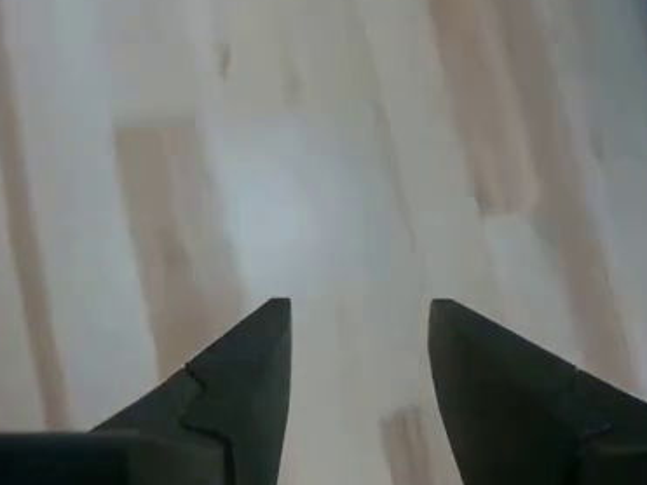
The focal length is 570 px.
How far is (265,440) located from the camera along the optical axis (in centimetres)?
8.0

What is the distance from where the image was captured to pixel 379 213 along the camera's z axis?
0.280 metres

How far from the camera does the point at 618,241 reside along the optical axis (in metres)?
0.343

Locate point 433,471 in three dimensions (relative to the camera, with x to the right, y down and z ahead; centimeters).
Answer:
(5.1, 10.7, 27.2)

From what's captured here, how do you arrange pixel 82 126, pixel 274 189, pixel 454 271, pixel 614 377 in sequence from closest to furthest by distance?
pixel 82 126
pixel 274 189
pixel 454 271
pixel 614 377

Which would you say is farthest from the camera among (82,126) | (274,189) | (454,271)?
(454,271)

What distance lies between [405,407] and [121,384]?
0.129 m

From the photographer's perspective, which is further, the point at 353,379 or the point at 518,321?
the point at 518,321

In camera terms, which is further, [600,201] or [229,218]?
[600,201]

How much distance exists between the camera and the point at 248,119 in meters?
0.259

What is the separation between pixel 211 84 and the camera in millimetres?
254

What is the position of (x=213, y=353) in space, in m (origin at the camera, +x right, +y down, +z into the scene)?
(-0.015, 0.015, 0.080)

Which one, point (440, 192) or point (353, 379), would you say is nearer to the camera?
point (353, 379)

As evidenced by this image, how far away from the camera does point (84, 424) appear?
215 millimetres

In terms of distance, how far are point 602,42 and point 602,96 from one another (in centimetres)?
3.8

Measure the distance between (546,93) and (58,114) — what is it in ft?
0.877

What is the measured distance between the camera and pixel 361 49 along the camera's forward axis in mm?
289

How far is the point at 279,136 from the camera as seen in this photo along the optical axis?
26.4 centimetres

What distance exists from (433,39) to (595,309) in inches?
7.00

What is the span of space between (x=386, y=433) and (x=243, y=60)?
0.606 feet

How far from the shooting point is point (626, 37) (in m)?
0.374

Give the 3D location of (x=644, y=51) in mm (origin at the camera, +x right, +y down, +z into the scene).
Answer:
(215, -128, 379)

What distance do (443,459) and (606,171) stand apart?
200 mm
